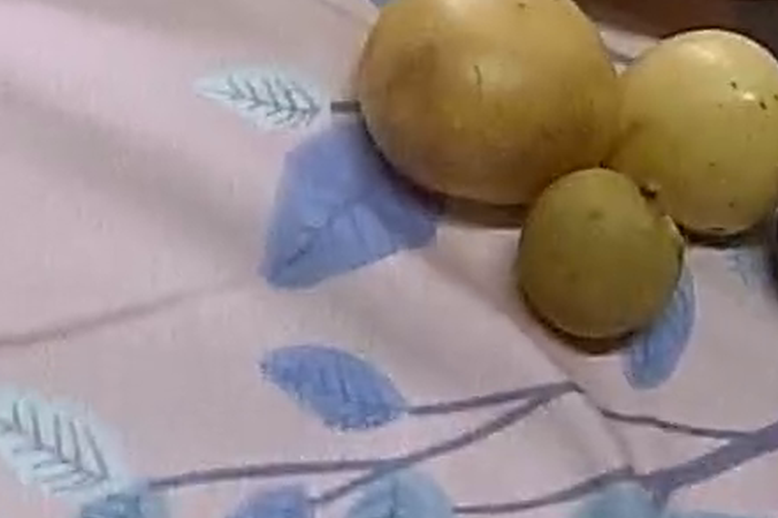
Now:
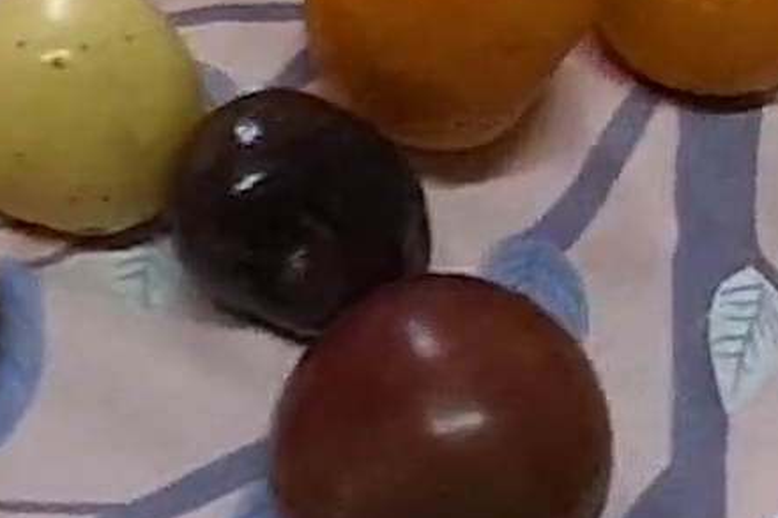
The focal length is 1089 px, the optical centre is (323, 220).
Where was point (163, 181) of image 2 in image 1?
[775, 204]
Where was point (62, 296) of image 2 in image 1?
[700, 276]
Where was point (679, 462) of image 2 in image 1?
out of view
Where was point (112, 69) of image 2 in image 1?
[774, 116]
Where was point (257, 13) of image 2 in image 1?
hidden
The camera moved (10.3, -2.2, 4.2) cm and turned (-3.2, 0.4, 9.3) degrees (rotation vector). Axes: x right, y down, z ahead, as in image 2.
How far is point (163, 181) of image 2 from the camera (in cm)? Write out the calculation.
Match in image 1: (775, 204)
Lens distortion: too large to triangulate
Depth ≈ 14.8 cm
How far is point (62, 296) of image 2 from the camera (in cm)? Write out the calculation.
Match in image 1: (700, 276)
Lens distortion: too large to triangulate
Depth ≈ 14.9 cm
